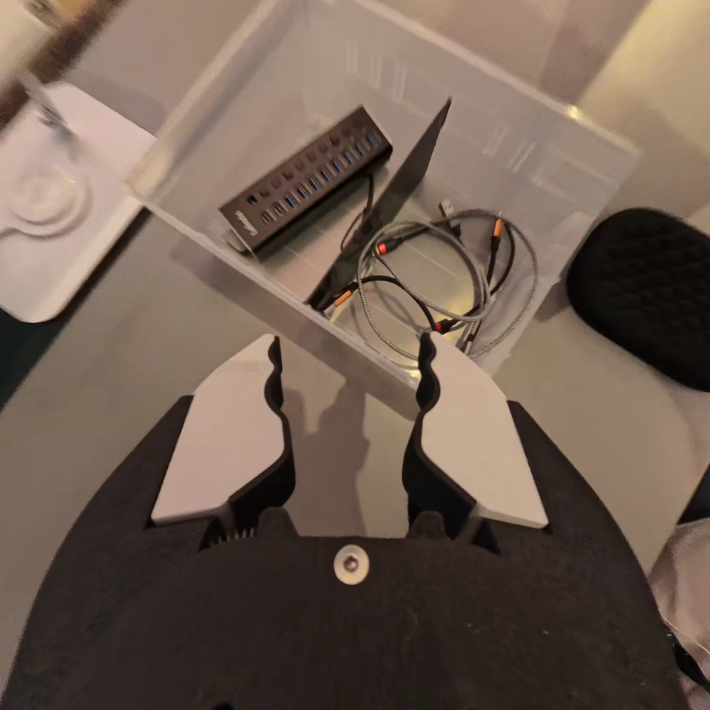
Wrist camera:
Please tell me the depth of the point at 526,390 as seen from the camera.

Approx. 28.1 centimeters.

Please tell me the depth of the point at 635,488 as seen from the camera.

Approx. 27.0 centimeters.

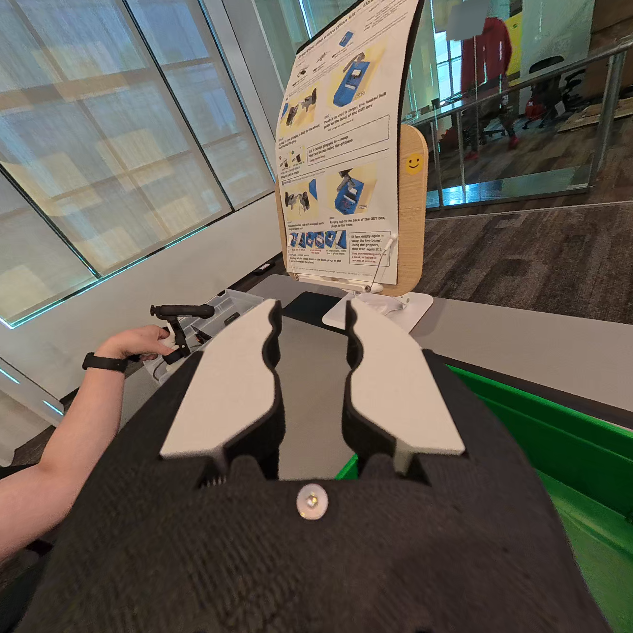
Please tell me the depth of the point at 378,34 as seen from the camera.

Approx. 36.0 centimeters.

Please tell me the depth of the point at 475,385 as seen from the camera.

Approx. 29.1 centimeters.

